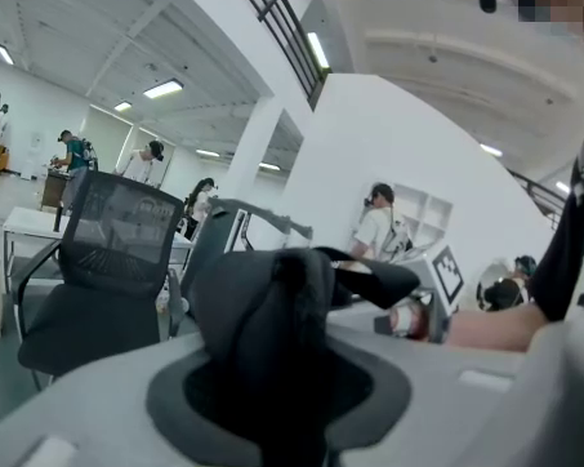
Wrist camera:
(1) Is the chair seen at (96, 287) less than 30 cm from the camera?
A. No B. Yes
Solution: A. No
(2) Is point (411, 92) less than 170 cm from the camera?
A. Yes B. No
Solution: B. No
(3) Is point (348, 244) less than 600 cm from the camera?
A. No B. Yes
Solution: B. Yes
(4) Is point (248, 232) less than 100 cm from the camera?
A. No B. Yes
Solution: A. No
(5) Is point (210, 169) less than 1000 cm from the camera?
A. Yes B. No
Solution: A. Yes
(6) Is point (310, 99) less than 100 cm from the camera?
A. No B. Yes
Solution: A. No
